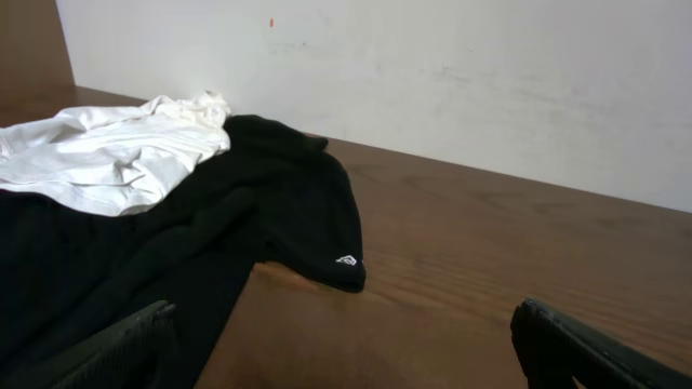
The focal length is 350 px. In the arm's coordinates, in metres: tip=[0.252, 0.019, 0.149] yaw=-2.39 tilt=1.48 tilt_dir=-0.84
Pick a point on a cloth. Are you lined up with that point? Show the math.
Cloth: at (104, 158)
Spot straight below the gripper: below the image
Gap right in the image ≈ -0.233 m
Gap up in the image ≈ 0.265 m
Image right, in the arm's axes = (cos(yaw), sin(yaw)) = (cos(-2.39), sin(-2.39)) = (-0.731, -0.683)
Image up, in the arm's axes = (-sin(yaw), cos(yaw)) = (0.683, -0.731)
Move = gap right × image right + gap up × image up = -0.233 × (-0.731, -0.683) + 0.265 × (0.683, -0.731) = (0.351, -0.035) m
New position = tip + move = (0.252, 0.019) + (0.351, -0.035) = (0.603, -0.016) m
Length of the move = √(0.351² + (-0.035)²) = 0.353 m
Lined up (within 0.02 m)? 0.353 ≥ 0.02, so no
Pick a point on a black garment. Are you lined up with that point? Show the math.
Black garment: at (261, 206)
Spot straight below the gripper: below the image
Gap right in the image ≈ -0.066 m
Gap up in the image ≈ 0.249 m
Image right, in the arm's axes = (cos(yaw), sin(yaw)) = (cos(-2.39), sin(-2.39)) = (-0.731, -0.683)
Image up, in the arm's axes = (-sin(yaw), cos(yaw)) = (0.683, -0.731)
Move = gap right × image right + gap up × image up = -0.066 × (-0.731, -0.683) + 0.249 × (0.683, -0.731) = (0.218, -0.137) m
New position = tip + move = (0.252, 0.019) + (0.218, -0.137) = (0.470, -0.118) m
Length of the move = √(0.218² + (-0.137)²) = 0.257 m
Lined up (within 0.02 m)? 0.257 ≥ 0.02, so no
